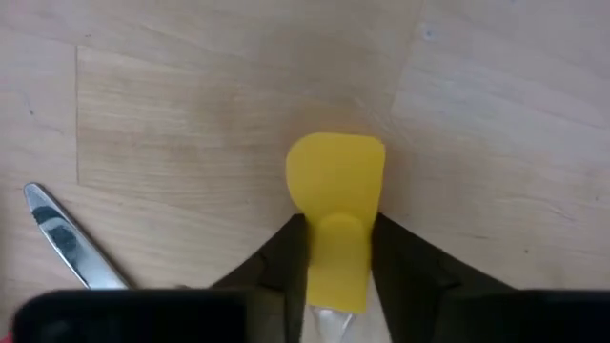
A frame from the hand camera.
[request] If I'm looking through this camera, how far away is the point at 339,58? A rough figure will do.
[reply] 9 centimeters
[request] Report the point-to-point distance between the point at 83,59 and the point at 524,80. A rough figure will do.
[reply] 13 centimeters
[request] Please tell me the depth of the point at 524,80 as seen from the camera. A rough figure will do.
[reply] 10 centimeters
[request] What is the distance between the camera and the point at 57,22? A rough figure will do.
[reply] 8 centimeters
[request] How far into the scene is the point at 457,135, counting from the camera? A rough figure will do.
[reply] 10 centimeters
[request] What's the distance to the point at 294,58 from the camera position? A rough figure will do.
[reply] 9 centimeters
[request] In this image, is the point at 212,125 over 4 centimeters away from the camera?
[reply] Yes
